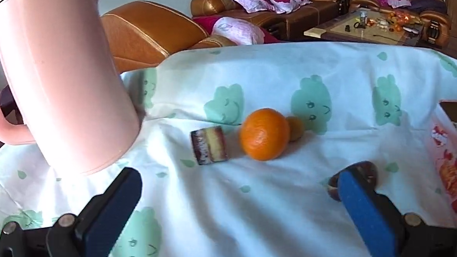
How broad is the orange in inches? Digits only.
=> 1.8
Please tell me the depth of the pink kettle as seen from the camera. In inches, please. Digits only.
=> 6.8
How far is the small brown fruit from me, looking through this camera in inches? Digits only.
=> 9.0
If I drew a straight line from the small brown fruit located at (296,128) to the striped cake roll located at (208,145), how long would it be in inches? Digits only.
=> 3.5
